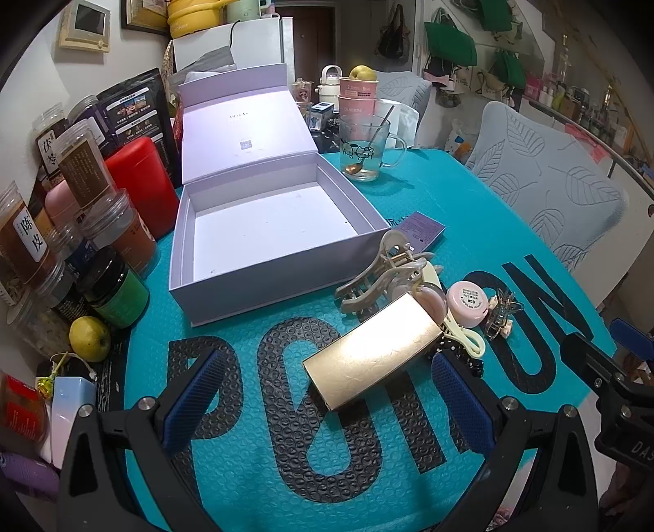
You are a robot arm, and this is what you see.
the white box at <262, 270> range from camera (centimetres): 21.6
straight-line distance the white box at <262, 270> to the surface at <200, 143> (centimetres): 29.9
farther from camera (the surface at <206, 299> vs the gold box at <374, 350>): surface at <206, 299>
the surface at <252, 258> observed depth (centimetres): 29.1
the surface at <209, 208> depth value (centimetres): 36.5
